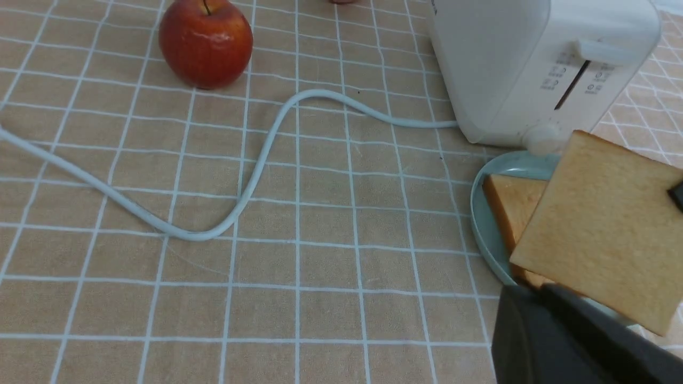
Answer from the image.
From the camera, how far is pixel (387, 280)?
Around 379 millimetres.
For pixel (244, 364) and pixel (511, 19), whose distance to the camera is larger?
Pixel (511, 19).
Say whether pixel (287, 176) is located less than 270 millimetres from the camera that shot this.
No.
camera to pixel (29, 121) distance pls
Around 373 millimetres.
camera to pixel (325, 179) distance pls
Around 419 millimetres.
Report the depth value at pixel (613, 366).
Around 85 millimetres.
